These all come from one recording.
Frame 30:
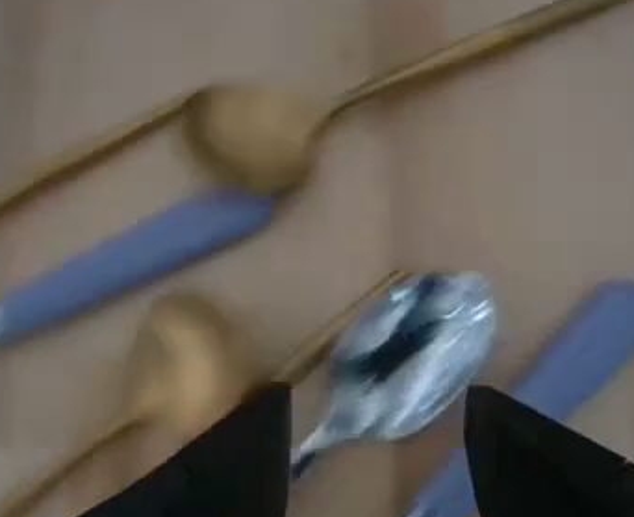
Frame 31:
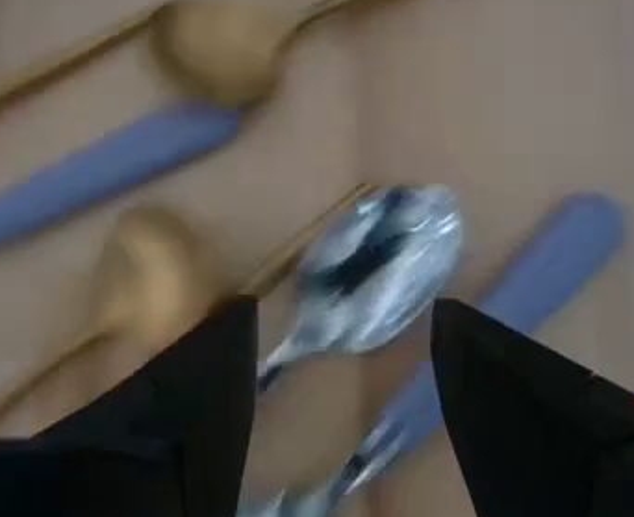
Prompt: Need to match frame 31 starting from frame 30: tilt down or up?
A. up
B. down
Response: B

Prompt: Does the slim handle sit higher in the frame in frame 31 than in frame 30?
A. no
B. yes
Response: B

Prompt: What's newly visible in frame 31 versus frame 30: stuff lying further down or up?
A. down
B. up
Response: A

